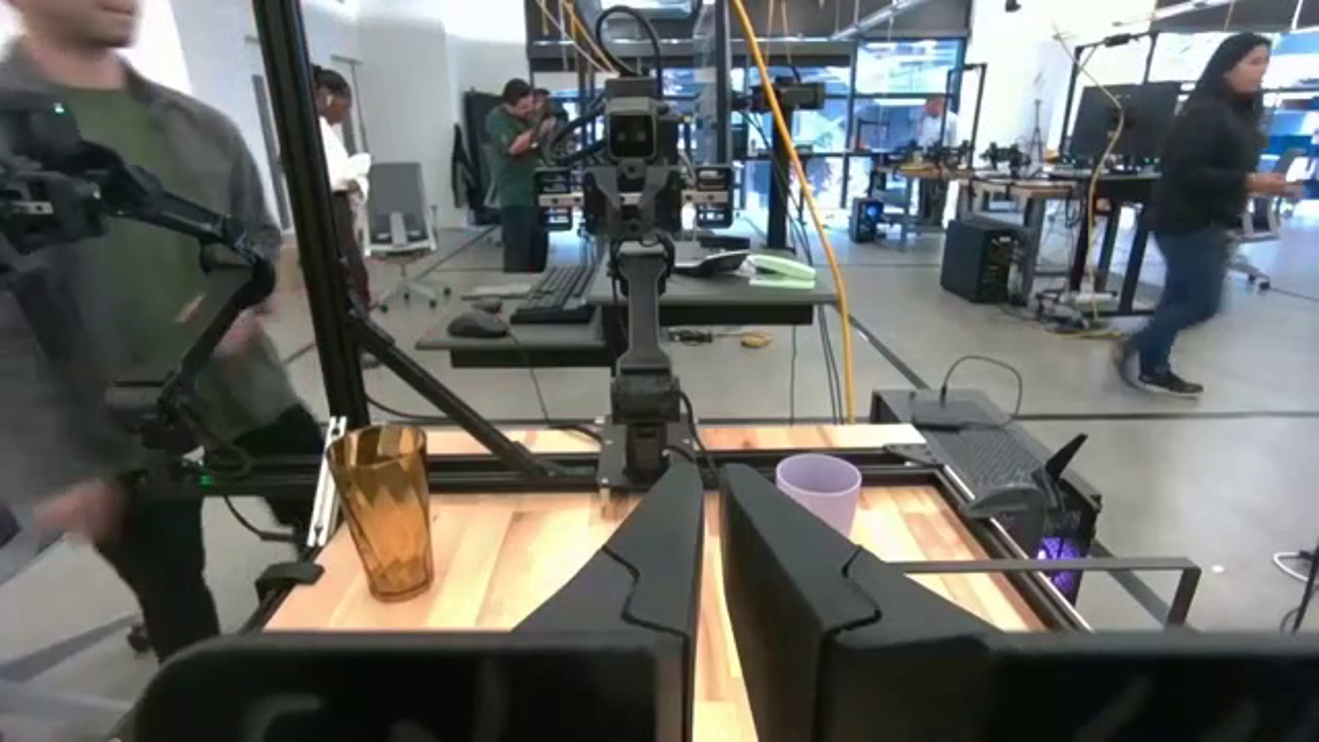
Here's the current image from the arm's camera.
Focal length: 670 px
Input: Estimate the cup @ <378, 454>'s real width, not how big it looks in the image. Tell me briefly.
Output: Just about 0.073m.
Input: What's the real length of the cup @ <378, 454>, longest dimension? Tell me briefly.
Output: Looks like 0.170m.
